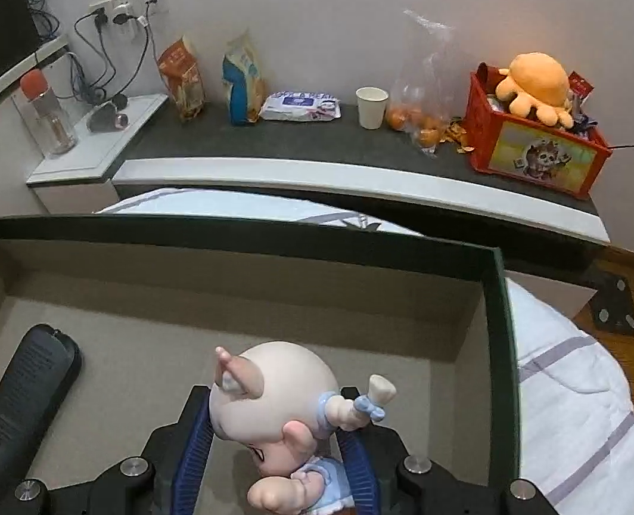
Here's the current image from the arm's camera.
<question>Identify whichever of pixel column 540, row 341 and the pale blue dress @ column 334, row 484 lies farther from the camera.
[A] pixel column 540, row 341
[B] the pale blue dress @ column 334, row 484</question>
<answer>A</answer>
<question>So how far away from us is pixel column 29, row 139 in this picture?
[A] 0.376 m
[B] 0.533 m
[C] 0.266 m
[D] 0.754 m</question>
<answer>D</answer>
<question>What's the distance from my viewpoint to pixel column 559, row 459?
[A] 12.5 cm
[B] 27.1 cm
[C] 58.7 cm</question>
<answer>A</answer>
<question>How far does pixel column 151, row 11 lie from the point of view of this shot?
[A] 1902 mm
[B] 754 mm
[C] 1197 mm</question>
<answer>B</answer>
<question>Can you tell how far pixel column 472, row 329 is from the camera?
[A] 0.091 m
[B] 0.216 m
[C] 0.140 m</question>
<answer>C</answer>
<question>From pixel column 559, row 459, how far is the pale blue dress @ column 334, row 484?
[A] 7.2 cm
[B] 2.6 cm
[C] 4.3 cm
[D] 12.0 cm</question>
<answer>D</answer>
